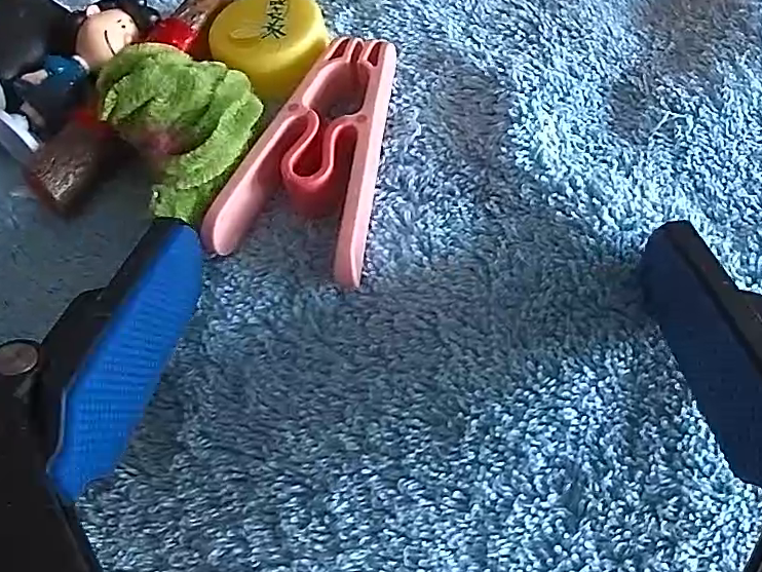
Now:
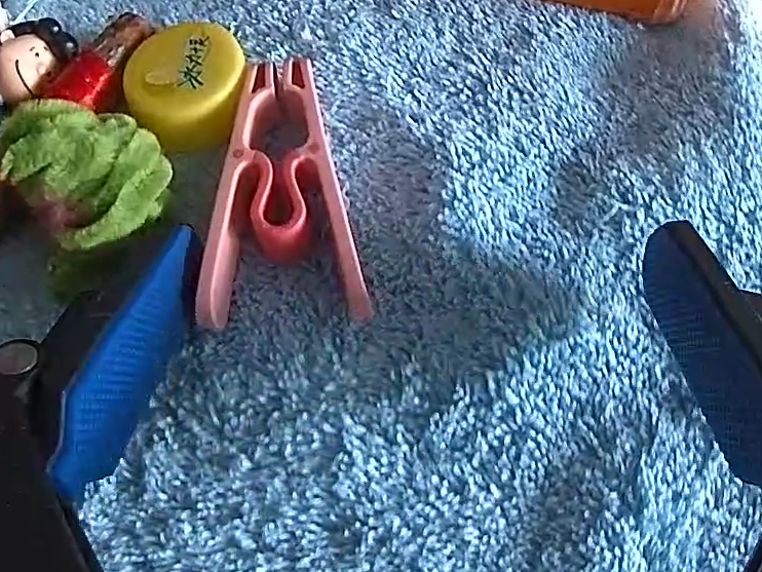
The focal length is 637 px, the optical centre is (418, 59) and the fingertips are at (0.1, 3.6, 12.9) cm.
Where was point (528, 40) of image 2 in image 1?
out of view
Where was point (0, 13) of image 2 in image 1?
[74, 4]
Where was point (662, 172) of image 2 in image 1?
[704, 84]
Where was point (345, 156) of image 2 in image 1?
[417, 92]
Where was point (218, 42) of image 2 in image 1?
[296, 1]
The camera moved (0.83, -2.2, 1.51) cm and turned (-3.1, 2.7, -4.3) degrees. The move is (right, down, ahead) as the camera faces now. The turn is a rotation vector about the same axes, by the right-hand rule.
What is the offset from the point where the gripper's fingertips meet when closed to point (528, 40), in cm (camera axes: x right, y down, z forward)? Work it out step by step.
In image 1: out of view, so can't triangulate
Depth ≈ 16.5 cm
Right of the camera = (x − centre x) × depth ÷ focal length = (528 − 418) × 16.5 ÷ 637 = 2.8 cm
Down from the camera = (y − centre y) × depth ÷ focal length = (40 − 59) × 16.5 ÷ 637 = -0.5 cm
Offset = (right, down, depth) − fingertips = (2.8, -0.5, 16.5) − (0.1, 3.6, 12.9) = (2.7, -4.1, 3.6) cm
Between the fingers? no
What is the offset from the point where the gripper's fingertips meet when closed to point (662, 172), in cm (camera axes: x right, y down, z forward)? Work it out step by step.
In image 1: (704, 84)
Lens distortion: large, but it has little effect on this depth
Corrected for the turn = (704, 84) rotated by (3.1, -2.7, 4.3) degrees = (667, 69)
Disparity in y = 69 − 172 = -103 px
Pixels from centre = 69 − 59 = 10 px
Depth = (focal length × move down − pixels from centre × move ahead) ÷ disparity = (637 × (-2.2) − 10 × 1.51) ÷ (-103) = (-1401.4 − 15.1) ÷ (-103) = -1416.5 ÷ (-103) = 13.8 cm
Right of the camera ≈ 5.6 cm
Down from the camera ≈ 2.6 cm
Offset = (right, down, depth) − fingertips = (5.6, 2.6, 13.8) − (0.1, 3.6, 12.9) = (5.5, -1.0, 0.9) cm
Between the fingers? no
